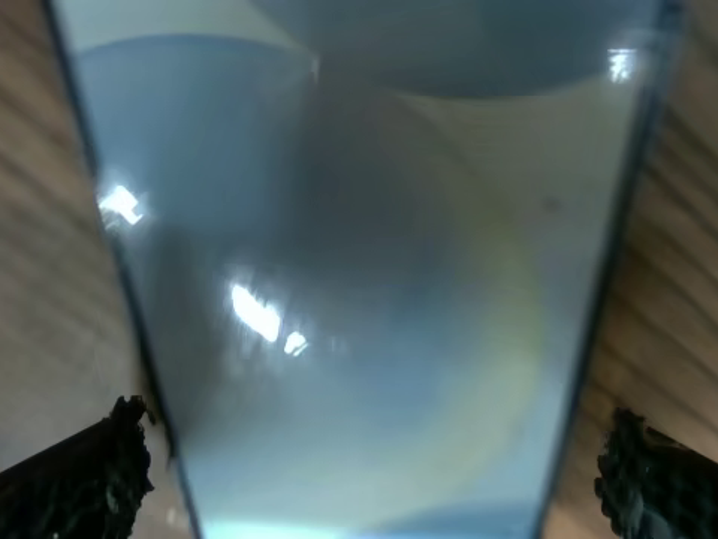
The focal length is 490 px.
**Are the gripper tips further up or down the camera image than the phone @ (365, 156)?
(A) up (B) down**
(B) down

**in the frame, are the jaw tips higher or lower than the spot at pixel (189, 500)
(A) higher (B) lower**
(A) higher

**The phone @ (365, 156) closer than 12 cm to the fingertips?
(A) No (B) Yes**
(B) Yes

